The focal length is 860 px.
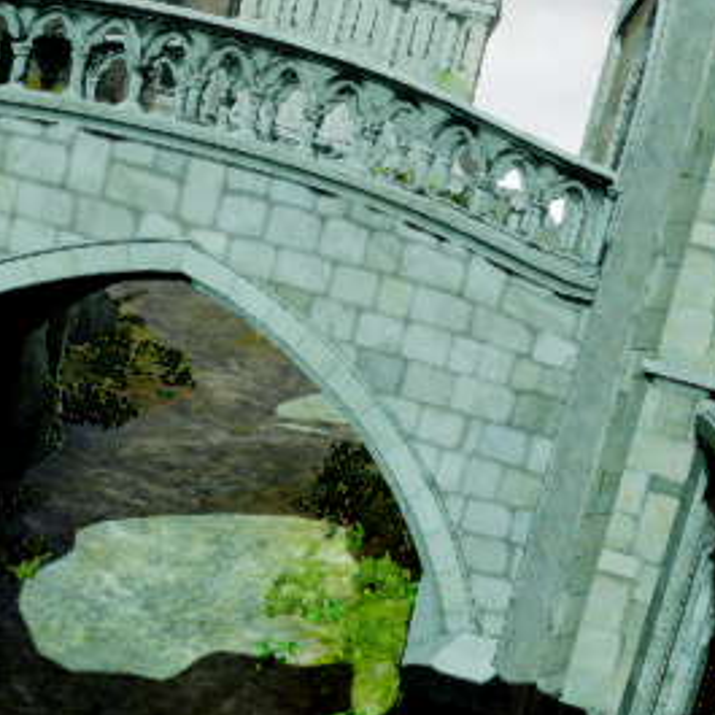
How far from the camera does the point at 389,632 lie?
1232cm

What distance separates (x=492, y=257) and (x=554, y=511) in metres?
2.76

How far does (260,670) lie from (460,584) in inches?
143

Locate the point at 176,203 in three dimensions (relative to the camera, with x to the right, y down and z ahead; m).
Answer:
(-1.96, -1.73, 9.69)

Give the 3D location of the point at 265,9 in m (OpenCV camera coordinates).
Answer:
(-4.94, -19.15, 46.53)

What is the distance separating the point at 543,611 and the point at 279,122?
41294 mm

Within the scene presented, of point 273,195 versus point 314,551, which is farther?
point 314,551

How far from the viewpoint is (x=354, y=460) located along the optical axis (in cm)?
1966

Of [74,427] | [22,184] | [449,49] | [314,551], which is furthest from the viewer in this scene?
[449,49]

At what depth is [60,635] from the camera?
40.5 feet

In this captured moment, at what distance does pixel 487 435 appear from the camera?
9587mm

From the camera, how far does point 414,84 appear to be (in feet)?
29.8

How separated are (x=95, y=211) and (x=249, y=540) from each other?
717 centimetres

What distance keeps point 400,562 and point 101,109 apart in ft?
26.4

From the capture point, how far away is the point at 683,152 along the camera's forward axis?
7.99 meters

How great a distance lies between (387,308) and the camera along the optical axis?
9.51 m

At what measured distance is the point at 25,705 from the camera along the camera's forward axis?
11.0m

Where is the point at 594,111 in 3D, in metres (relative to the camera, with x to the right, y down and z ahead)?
(4.45, -4.59, 15.39)

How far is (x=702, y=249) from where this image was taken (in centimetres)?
858

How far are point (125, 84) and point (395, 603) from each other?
37650 mm

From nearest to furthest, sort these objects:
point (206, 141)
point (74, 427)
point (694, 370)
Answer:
1. point (694, 370)
2. point (206, 141)
3. point (74, 427)

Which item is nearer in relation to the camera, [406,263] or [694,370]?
[694,370]

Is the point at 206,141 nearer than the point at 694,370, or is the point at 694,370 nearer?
the point at 694,370
